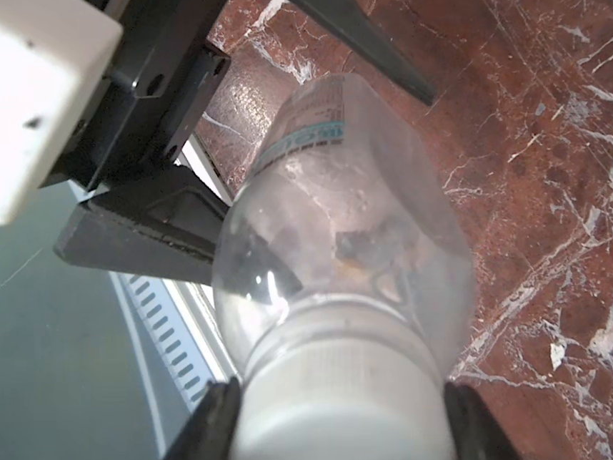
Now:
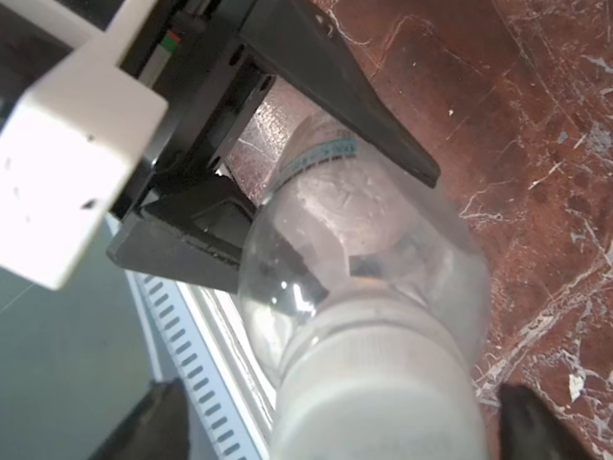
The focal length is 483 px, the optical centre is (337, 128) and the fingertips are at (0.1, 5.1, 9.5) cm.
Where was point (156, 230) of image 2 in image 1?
[105, 222]
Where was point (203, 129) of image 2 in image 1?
[164, 107]
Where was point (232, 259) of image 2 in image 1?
[194, 248]
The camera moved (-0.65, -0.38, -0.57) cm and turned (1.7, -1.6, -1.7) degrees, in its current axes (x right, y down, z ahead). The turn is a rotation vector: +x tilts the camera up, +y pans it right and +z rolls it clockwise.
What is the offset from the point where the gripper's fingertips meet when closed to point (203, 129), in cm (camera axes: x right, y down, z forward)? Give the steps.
Same point in image 1: (164, 107)
Lens distortion: small
Corrected for the turn = (164, 107) rotated by (-1.7, 1.6, 1.7) degrees = (180, 117)
Disparity in x = 180 - 203 = -23 px
Pixels from centre = 180 - 337 = -157 px
Depth = (focal length * move right - pixels from centre * move ahead) / disparity = (483 * (-0.65) - (-157) * (-0.57)) / (-23) = (-313.95 - 89.49) / (-23) = -403.44 / (-23) = 17.5 cm
Right of the camera = (x - centre x) * depth / focal length = (203 - 337) * 17.5 / 483 = -4.9 cm
Down from the camera = (y - centre y) * depth / focal length = (129 - 128) * 17.5 / 483 = 0.0 cm
Offset = (right, down, depth) - fingertips = (-4.9, 0.0, 17.5) - (0.1, 5.1, 9.5) = (-5.0, -5.1, 8.0) cm
Between the fingers? no
